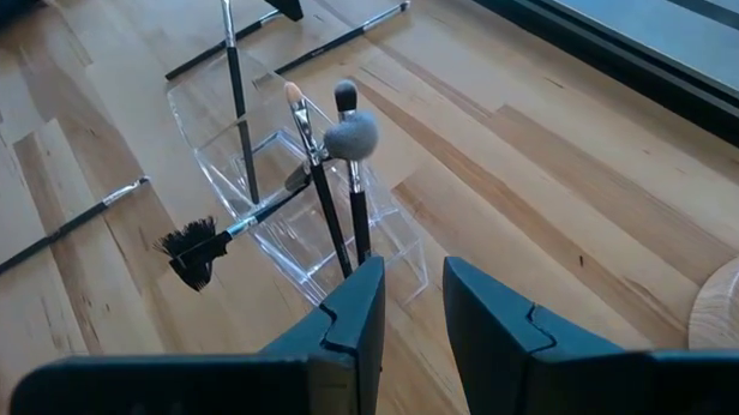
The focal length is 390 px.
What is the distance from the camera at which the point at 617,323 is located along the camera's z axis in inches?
8.37

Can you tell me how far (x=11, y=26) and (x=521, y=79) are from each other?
1.909ft

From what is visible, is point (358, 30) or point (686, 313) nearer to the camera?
point (686, 313)

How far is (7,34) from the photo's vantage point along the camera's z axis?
1.537ft

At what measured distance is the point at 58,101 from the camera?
0.394m

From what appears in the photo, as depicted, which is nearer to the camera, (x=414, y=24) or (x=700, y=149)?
(x=700, y=149)

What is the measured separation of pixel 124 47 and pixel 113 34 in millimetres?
32

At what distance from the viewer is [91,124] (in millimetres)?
371

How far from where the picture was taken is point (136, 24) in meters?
0.432

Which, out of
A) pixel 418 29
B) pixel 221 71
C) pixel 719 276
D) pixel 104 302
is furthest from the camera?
pixel 221 71

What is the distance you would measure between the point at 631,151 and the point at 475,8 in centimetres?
18.7

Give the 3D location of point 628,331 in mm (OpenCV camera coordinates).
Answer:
(143, 69, 210)

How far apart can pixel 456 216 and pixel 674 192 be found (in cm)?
13.8

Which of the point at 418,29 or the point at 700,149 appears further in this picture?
the point at 418,29

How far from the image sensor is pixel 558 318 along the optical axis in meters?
0.069

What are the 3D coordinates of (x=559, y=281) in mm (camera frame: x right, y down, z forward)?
(114, 44, 229)

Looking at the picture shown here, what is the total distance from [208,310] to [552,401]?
0.832ft

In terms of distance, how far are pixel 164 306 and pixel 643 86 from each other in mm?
371

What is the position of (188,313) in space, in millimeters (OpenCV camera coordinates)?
(-121, 71, 266)

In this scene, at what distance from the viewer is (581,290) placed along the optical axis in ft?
0.735

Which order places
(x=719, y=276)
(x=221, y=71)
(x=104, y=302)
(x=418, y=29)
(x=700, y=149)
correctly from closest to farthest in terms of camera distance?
(x=719, y=276) < (x=700, y=149) < (x=104, y=302) < (x=418, y=29) < (x=221, y=71)

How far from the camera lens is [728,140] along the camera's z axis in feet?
0.801

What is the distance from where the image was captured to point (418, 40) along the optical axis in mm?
341
